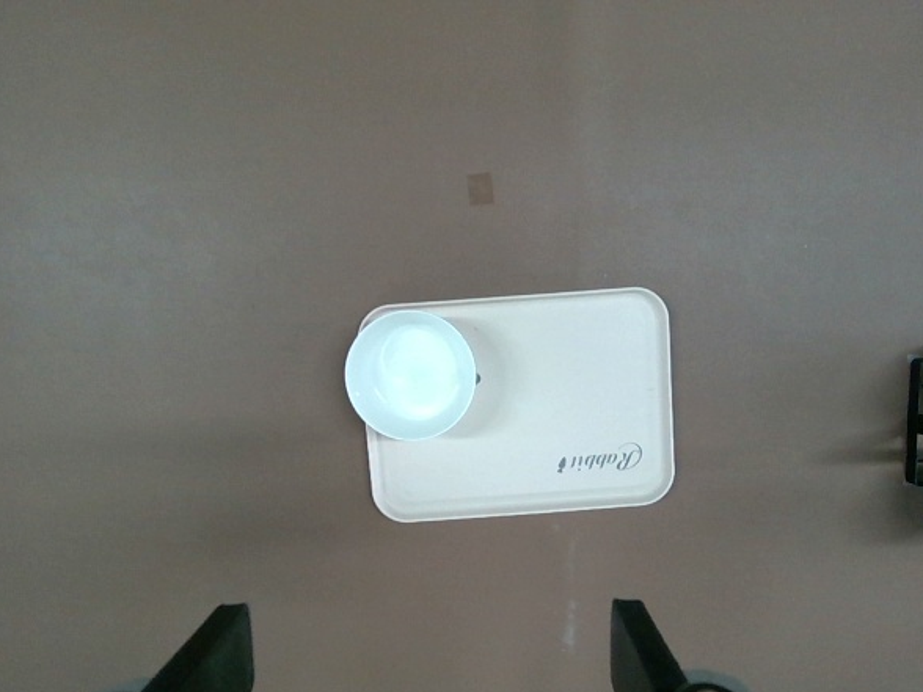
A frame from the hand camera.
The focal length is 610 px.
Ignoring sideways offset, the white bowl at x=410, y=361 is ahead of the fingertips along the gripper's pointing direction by 43 cm.
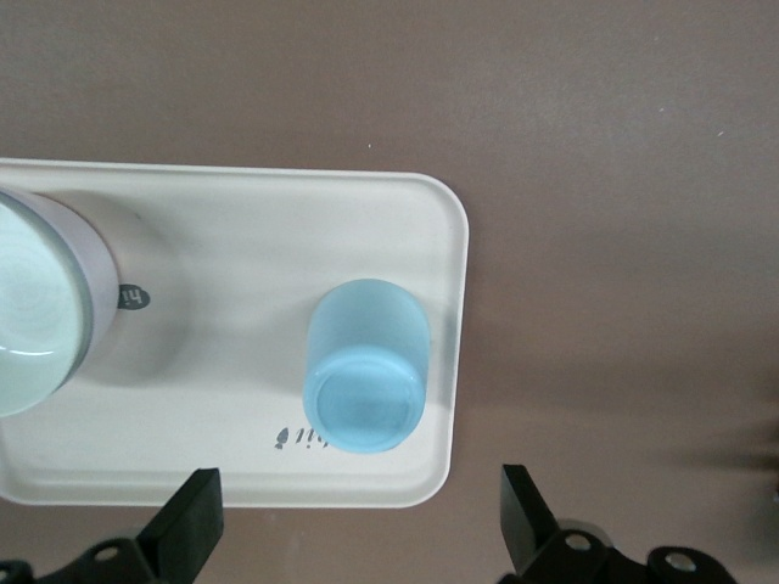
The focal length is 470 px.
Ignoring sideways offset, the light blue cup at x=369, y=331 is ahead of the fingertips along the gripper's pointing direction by 7 cm.
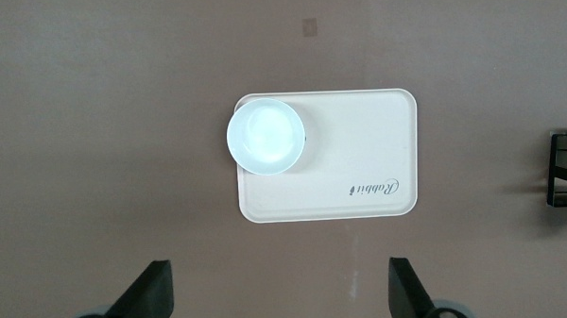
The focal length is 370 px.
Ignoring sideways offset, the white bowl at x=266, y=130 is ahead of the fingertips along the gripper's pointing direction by 44 cm.
